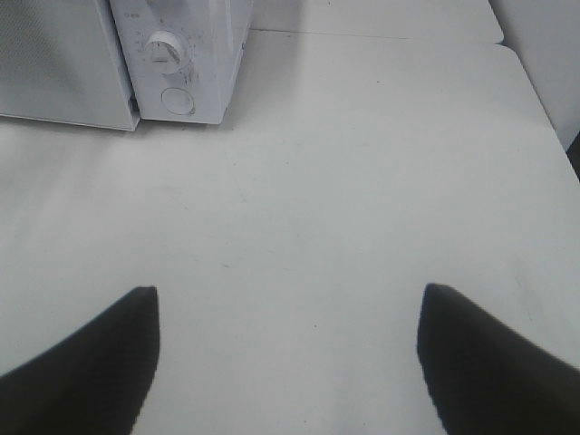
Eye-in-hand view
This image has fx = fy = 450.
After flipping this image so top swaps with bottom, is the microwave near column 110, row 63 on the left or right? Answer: Left
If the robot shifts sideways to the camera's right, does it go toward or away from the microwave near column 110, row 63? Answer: Away from
